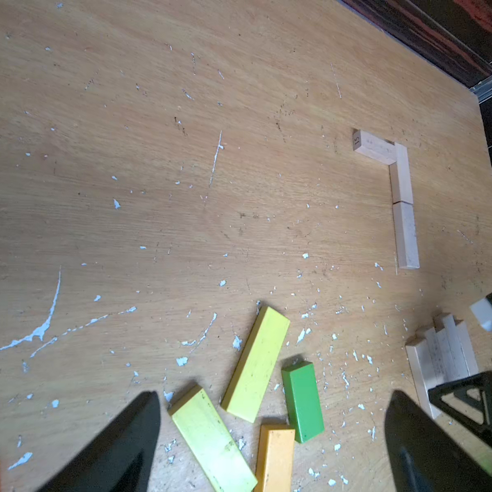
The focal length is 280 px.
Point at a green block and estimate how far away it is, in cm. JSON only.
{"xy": [304, 411], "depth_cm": 26.1}
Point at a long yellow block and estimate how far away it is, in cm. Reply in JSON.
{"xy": [244, 393], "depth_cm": 23.6}
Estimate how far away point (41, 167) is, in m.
0.202
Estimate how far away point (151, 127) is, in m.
0.250
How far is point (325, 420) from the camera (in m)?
0.287
